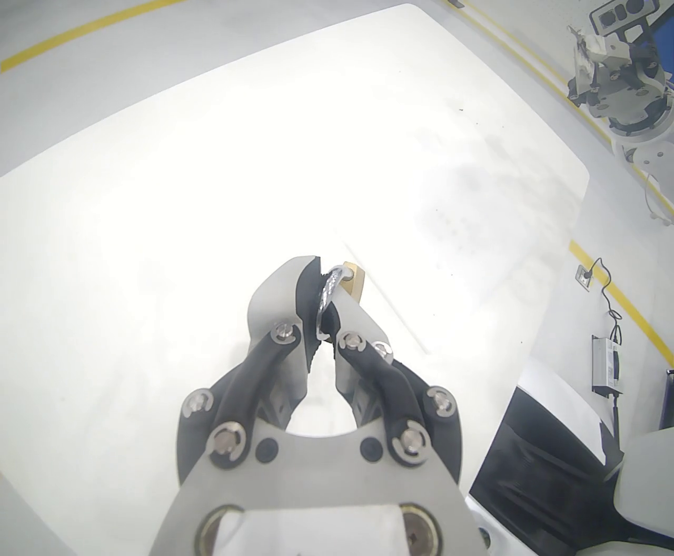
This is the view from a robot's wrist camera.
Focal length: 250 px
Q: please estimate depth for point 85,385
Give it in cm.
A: 20.7 cm.
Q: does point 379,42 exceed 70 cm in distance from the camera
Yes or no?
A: No.
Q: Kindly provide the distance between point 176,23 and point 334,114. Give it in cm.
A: 160.7 cm.
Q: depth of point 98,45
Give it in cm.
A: 106.4 cm.
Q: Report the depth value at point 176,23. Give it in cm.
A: 120.9 cm.
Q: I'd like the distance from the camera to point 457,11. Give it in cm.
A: 218.1 cm.
